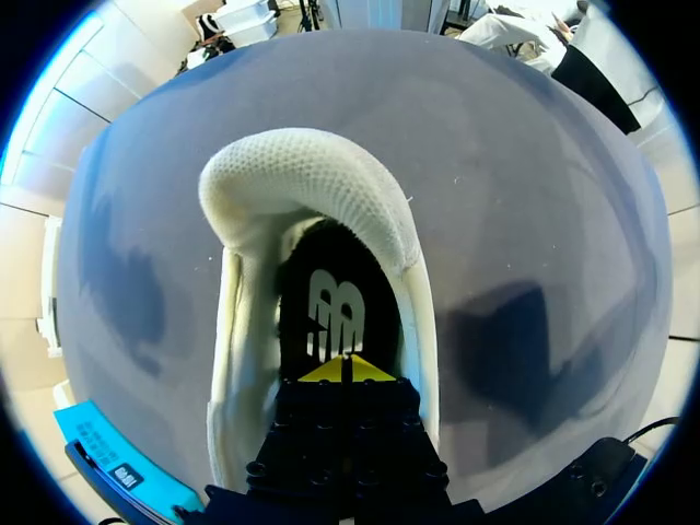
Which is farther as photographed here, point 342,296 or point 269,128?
point 269,128

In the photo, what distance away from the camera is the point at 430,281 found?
147 millimetres

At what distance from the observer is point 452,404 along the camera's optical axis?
0.14m

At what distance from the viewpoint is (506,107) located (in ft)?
0.49

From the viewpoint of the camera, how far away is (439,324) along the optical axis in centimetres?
14.4

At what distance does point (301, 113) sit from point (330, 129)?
36 millimetres

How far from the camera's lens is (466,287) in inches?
5.66

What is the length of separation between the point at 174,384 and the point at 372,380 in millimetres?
212

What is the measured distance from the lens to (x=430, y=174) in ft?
0.50

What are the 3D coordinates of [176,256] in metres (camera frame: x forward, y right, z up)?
(0.169, -0.156, 0.010)

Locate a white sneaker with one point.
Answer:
(317,186)

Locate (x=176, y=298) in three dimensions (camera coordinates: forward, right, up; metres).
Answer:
(0.166, -0.154, -0.027)

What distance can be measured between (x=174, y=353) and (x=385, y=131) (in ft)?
0.89

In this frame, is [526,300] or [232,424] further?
[526,300]

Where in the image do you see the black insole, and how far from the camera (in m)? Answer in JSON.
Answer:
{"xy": [334, 317], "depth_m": 0.114}

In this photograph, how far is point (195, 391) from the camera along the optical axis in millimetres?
158

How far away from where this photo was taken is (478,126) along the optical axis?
0.495 ft

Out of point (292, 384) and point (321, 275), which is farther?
point (321, 275)

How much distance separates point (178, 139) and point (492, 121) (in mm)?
330
